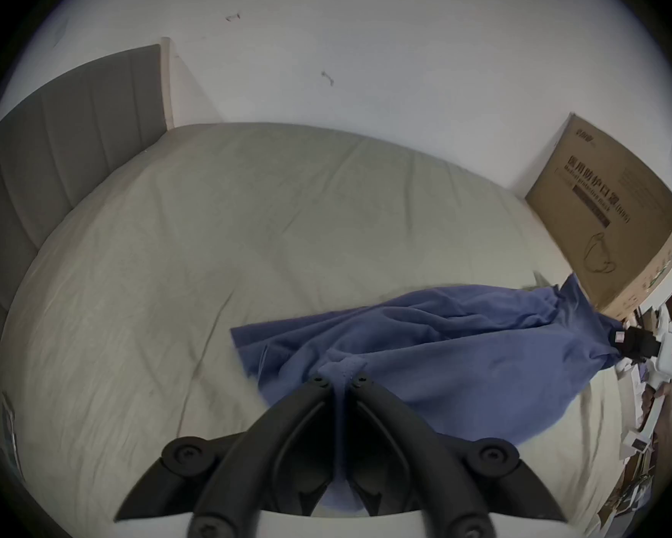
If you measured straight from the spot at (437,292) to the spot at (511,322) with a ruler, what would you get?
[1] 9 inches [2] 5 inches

[2]

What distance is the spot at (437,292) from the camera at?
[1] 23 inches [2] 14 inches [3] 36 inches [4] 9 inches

[4]

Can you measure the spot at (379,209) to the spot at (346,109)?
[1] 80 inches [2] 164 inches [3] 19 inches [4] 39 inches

[3]

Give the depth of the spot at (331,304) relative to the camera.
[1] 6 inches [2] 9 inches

[2]

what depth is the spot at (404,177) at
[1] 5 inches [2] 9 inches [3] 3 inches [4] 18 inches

[4]

